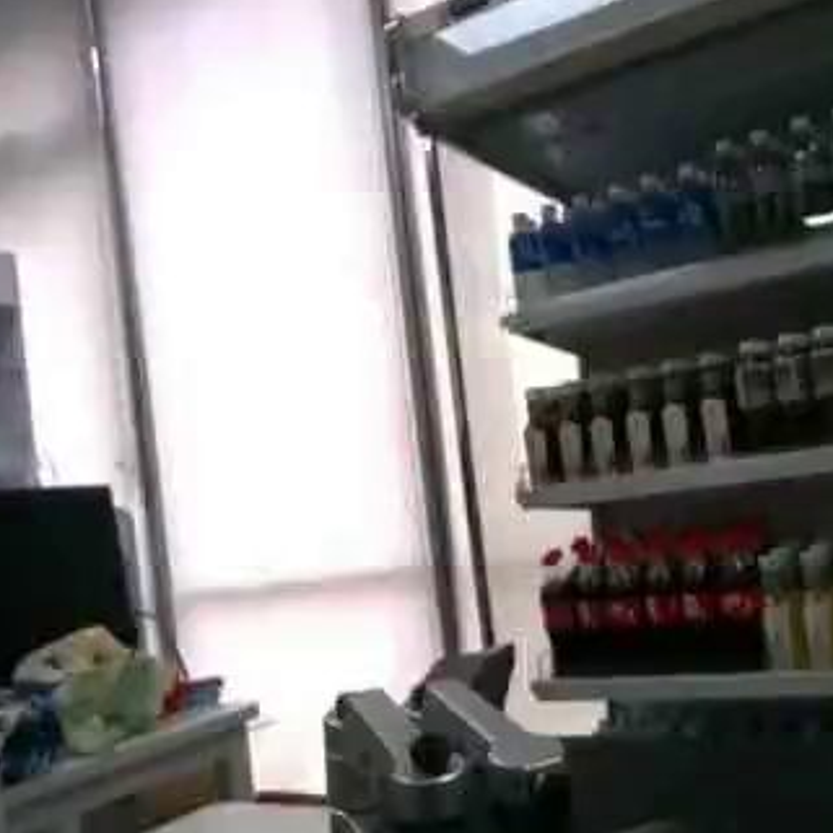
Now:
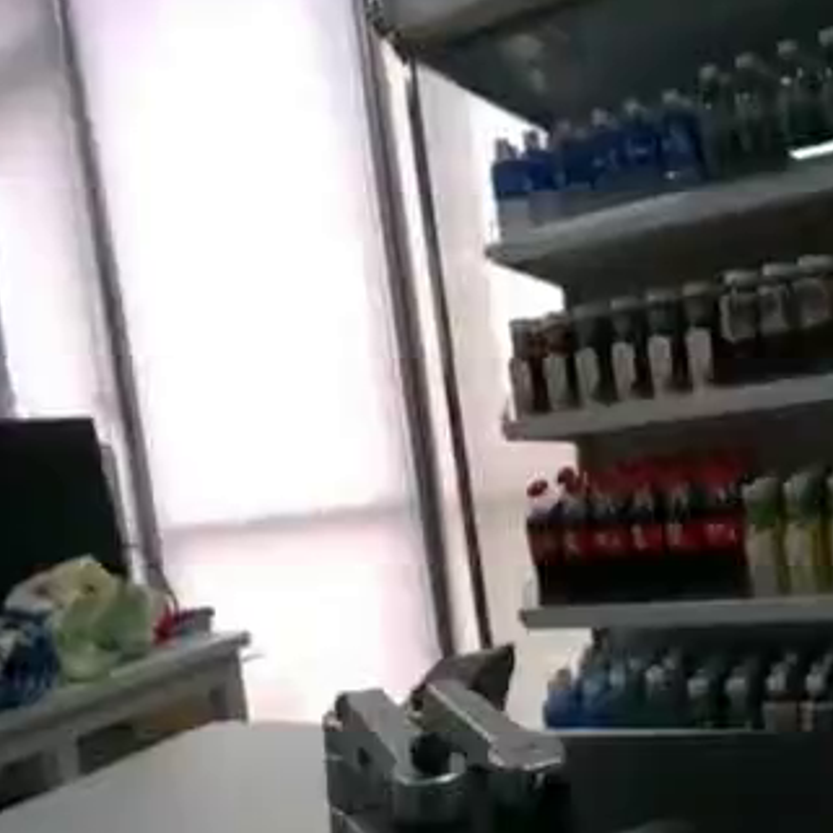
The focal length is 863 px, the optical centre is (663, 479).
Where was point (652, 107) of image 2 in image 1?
[668, 181]
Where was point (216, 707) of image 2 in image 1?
[222, 781]
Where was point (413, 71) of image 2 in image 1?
[435, 149]
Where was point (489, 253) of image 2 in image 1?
[505, 323]
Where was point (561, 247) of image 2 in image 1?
[578, 317]
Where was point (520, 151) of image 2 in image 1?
[538, 225]
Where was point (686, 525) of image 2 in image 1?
[701, 596]
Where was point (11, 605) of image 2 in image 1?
[19, 676]
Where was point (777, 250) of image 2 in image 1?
[792, 320]
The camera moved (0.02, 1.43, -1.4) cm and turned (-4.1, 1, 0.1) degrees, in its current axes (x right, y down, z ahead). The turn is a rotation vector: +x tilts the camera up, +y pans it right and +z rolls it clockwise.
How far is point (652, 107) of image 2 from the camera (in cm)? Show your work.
In image 1: (668, 181)
Lens distortion: small
Corrected for the turn = (668, 181) rotated by (4.1, -1, -0.1) degrees = (652, 110)
Shift in y = 110 - 107 = 3 px, too small to triangulate
Depth: about 156.6 cm
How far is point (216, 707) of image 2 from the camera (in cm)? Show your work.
In image 1: (222, 781)
Lens distortion: small
Corrected for the turn = (222, 781) rotated by (4.1, -1, -0.1) degrees = (213, 716)
Shift in y = 716 - 707 = 9 px, too small to triangulate
Depth: about 144.8 cm
